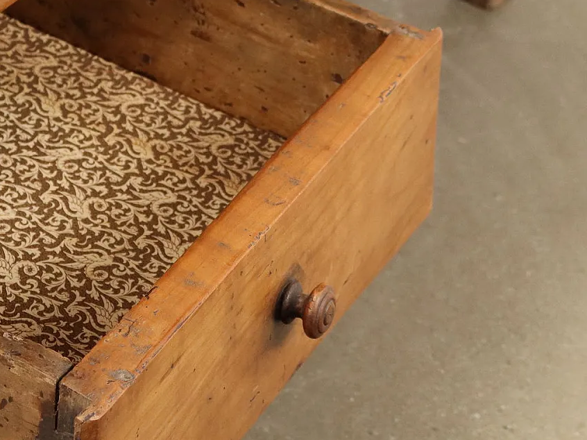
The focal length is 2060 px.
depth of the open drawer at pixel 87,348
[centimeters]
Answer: 138.8 centimeters
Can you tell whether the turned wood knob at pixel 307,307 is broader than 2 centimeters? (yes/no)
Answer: yes
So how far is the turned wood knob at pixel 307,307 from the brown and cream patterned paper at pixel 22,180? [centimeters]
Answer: 28.2 centimeters
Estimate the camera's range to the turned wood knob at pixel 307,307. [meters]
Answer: 1.338 meters
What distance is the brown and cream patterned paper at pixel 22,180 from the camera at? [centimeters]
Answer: 152.1 centimeters
